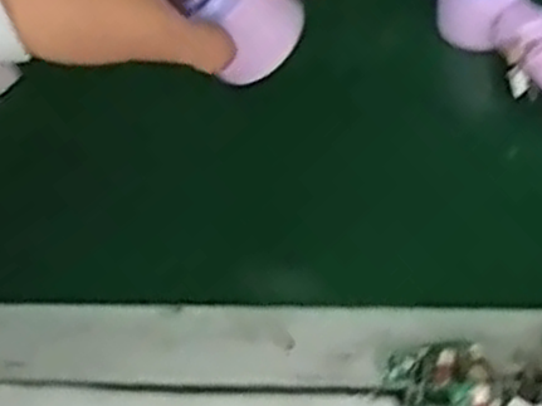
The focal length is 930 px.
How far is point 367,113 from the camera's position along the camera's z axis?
2.482ft

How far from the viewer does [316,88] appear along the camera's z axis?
0.726 metres

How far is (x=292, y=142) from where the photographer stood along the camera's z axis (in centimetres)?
75.2

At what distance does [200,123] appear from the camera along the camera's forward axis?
0.708 metres

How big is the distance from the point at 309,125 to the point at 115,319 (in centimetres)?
34.0

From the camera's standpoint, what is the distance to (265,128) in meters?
0.734

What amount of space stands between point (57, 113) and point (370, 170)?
276 mm

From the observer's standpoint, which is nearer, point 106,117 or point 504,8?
point 504,8

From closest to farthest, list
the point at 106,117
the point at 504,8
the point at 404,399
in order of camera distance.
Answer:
the point at 404,399, the point at 504,8, the point at 106,117

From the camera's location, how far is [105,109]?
0.657 m

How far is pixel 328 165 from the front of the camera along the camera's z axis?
0.775 meters

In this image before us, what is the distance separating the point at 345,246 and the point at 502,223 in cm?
14.6

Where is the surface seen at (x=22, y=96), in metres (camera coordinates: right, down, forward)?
(-0.157, -0.069, 0.604)

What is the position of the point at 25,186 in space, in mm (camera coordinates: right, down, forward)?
(-171, -12, 672)

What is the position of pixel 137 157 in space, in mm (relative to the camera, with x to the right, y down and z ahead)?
(-98, -34, 704)

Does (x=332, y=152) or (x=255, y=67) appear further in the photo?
(x=332, y=152)

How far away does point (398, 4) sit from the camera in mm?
695

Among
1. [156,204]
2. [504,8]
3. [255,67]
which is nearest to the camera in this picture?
[255,67]

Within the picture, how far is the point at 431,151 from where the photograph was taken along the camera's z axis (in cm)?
78.8

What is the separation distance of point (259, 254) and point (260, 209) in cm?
4.5

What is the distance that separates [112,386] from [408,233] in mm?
452

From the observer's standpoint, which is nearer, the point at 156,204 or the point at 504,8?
the point at 504,8

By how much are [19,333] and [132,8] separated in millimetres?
170
